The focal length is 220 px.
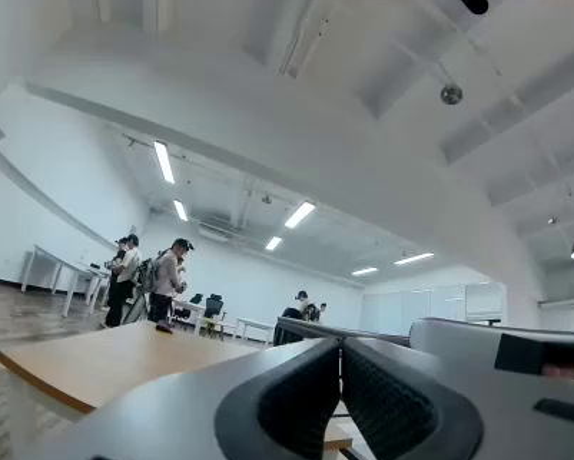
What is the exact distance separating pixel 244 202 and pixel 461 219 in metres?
4.296

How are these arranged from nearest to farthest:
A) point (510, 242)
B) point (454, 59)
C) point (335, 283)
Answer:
1. point (454, 59)
2. point (510, 242)
3. point (335, 283)

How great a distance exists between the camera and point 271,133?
1973 millimetres

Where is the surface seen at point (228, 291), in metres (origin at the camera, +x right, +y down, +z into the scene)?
(-1.587, 1.611, 5.734)

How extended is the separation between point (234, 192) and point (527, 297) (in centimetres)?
729.2

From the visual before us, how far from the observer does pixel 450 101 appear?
133.4 cm

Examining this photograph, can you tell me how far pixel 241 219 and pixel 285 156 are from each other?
3982mm

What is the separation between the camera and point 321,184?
2.001 m

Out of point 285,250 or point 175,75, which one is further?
point 285,250

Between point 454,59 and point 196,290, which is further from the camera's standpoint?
point 196,290

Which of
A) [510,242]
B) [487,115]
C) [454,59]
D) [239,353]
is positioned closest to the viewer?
[239,353]

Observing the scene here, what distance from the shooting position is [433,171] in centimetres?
258.2

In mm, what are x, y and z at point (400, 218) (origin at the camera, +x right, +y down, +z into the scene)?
(1262, -137, 2205)

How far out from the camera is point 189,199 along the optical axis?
540.1 centimetres

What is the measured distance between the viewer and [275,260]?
5.951 metres

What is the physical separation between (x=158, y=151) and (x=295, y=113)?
7.546ft

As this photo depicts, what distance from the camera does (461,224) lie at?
2.546m

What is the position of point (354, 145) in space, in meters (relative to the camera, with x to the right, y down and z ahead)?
(0.715, -0.952, 2.233)

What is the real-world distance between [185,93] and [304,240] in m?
4.481

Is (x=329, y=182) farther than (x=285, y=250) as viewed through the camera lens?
No

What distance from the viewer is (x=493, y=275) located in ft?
8.733

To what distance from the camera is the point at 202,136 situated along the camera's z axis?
5.861ft

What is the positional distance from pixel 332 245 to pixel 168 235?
441.5 centimetres
